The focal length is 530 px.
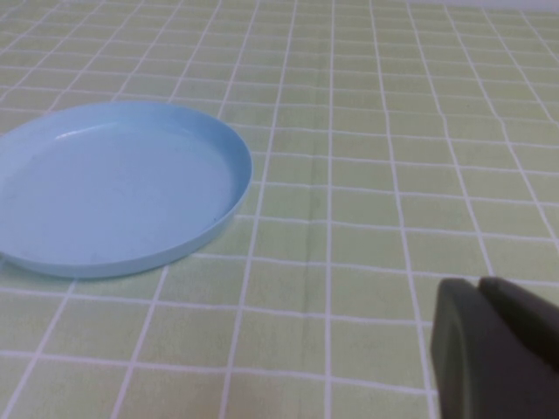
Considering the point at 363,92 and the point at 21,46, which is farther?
the point at 21,46

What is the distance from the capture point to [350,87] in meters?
0.516

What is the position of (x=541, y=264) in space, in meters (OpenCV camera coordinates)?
(0.165, 0.027, 0.334)

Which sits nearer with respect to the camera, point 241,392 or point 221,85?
point 241,392

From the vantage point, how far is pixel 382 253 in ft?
1.103

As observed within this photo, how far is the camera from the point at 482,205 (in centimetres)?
37.8

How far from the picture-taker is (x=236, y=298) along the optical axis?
0.303 m

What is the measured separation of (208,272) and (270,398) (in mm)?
91

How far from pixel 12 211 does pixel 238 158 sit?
15.7 centimetres

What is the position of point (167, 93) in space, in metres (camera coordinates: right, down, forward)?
(-0.102, -0.118, 0.492)

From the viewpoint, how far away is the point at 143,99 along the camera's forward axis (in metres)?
0.482

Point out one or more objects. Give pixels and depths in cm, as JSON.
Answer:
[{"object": "blue plate", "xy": [114, 187], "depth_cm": 37.5}]

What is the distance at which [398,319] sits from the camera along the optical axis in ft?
0.969

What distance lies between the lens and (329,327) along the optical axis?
0.289 meters

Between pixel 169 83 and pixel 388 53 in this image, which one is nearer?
pixel 169 83

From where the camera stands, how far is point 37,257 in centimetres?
32.0

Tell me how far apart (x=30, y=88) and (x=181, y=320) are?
0.319m

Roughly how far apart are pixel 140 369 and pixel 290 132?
0.816ft
